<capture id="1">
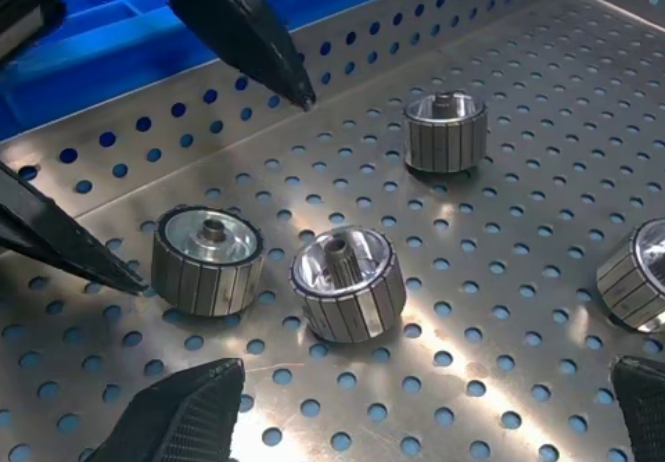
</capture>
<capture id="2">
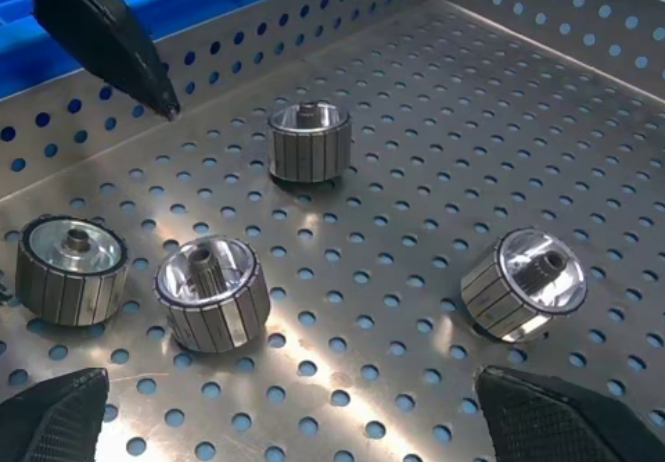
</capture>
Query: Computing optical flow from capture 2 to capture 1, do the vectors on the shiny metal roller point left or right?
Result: Right
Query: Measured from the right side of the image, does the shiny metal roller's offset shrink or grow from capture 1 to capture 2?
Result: Grow
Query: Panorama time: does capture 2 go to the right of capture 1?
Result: Yes
